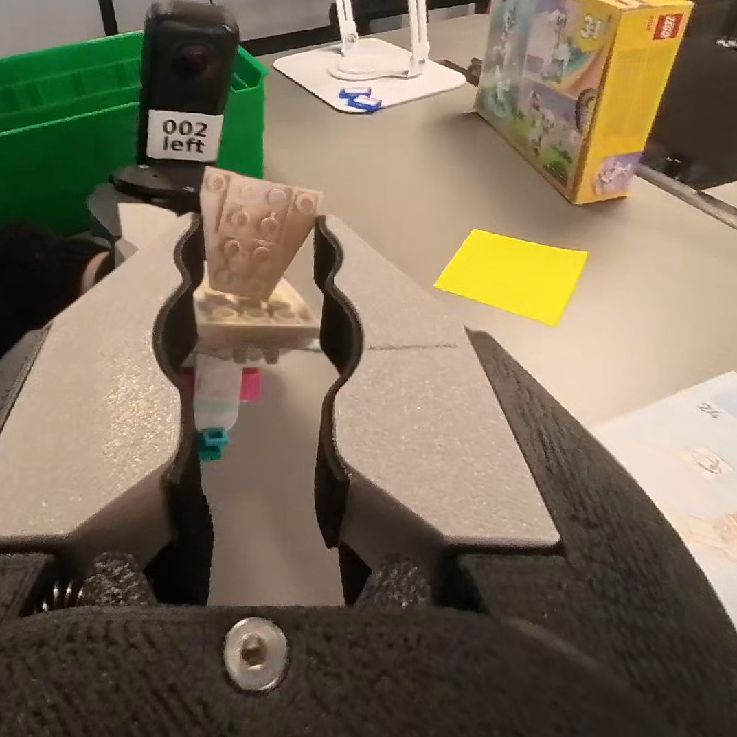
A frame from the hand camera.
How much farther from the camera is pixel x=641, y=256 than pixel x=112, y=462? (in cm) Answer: 34.0
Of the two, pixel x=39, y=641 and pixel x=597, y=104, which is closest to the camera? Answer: pixel x=39, y=641
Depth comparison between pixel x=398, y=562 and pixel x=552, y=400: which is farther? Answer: pixel x=552, y=400
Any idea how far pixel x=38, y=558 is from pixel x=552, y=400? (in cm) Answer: 7.2
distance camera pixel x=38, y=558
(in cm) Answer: 6.1
